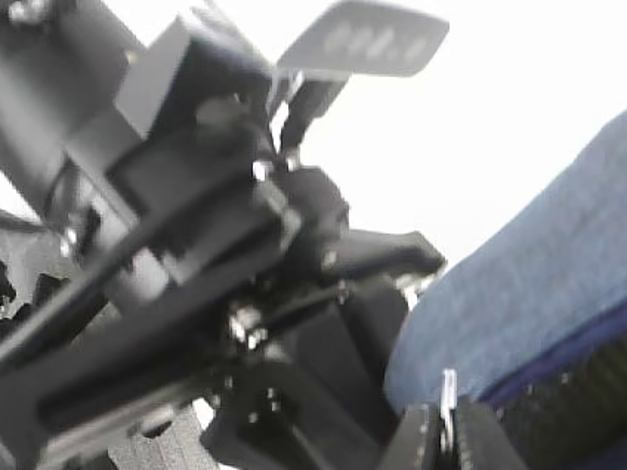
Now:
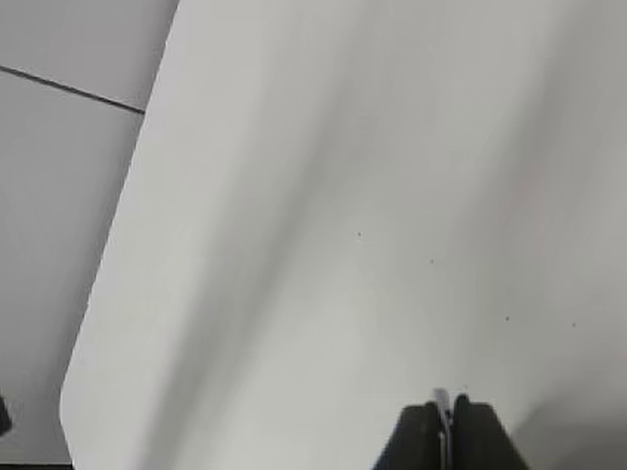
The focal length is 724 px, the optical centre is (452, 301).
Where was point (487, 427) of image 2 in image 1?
on the gripper
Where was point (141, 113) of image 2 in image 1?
out of view
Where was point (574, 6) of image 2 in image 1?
out of view
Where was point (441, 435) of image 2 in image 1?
on the gripper
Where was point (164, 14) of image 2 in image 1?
out of view
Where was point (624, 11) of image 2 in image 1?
out of view
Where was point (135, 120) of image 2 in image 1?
out of view
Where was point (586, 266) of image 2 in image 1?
out of view
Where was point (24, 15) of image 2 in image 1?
out of view
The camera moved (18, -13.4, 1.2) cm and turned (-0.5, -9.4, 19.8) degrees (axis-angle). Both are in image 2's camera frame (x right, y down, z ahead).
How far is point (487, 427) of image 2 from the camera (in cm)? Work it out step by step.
In image 1: it moves with the camera, so can't triangulate
Depth ≈ 10.7 cm
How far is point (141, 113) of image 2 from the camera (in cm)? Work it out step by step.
In image 1: out of view, so can't triangulate
Depth ≈ 73.5 cm
